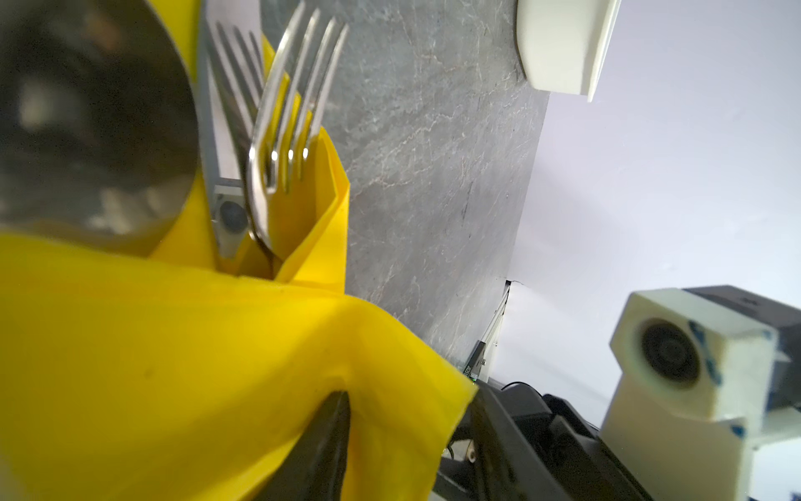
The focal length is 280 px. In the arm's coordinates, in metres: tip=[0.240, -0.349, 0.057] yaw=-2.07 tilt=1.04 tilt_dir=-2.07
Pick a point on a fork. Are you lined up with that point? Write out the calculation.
Fork: at (285, 164)
Going straight down, the gripper lands at: (314, 358)
Error right in the image ≈ -0.002 m
Error up in the image ≈ 0.072 m
Image right, in the arm's axes = (cos(yaw), sin(yaw)) = (cos(-2.07), sin(-2.07)) = (-0.479, -0.878)
Image up, in the arm's axes = (-sin(yaw), cos(yaw)) = (0.878, -0.479)
Move = error right × image right + error up × image up = -0.002 × (-0.479, -0.878) + 0.072 × (0.878, -0.479) = (0.064, -0.033) m
Goal = tip + move = (0.240, -0.349) + (0.064, -0.033) = (0.304, -0.382) m
Length of the move = √(0.064² + (-0.033)²) = 0.072 m
Lined up (within 0.02 m)? 0.072 ≥ 0.02, so no
